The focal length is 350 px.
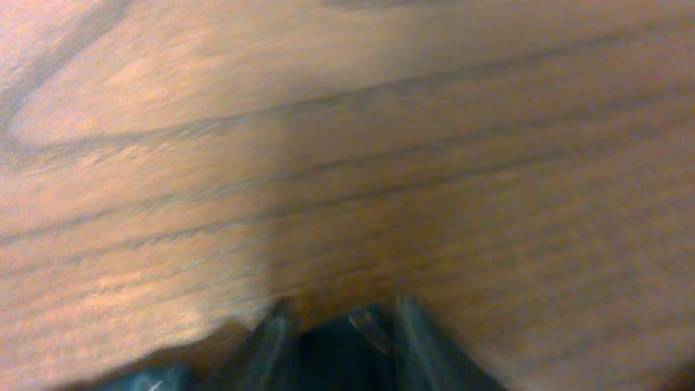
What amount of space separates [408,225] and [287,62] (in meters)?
0.060

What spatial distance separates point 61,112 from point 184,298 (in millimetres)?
74

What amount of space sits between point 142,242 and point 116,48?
0.063 meters

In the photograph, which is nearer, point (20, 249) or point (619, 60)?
point (619, 60)

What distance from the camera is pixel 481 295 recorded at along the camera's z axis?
0.095 metres

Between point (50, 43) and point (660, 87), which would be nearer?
point (660, 87)

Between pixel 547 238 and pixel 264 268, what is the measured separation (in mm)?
79

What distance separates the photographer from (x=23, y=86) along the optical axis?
117mm

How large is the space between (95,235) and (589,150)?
148 millimetres

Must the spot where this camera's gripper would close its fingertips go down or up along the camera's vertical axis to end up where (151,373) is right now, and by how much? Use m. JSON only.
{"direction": "down", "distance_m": 0.020}

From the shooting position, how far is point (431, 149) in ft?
0.322

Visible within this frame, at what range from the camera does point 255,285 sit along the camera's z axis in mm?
104

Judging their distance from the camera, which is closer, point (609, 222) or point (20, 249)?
point (609, 222)

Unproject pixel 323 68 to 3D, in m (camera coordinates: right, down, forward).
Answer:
(-0.006, -0.037, 0.103)

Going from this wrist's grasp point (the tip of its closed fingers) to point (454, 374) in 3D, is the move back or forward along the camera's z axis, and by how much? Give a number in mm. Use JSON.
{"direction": "back", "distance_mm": 38}

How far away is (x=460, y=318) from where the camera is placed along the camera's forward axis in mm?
96

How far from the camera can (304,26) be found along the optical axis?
0.341ft

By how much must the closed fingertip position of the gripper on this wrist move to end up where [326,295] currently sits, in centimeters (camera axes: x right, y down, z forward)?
(-0.5, -0.6, 0.6)

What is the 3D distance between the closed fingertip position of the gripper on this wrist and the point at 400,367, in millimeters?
19

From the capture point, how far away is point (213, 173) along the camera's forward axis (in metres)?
0.107

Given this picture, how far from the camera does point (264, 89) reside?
0.346ft

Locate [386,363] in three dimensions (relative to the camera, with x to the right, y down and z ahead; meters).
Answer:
(0.011, 0.045, 0.094)

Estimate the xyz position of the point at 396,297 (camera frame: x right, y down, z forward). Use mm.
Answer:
(15, 29, 98)

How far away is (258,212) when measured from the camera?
0.105 metres
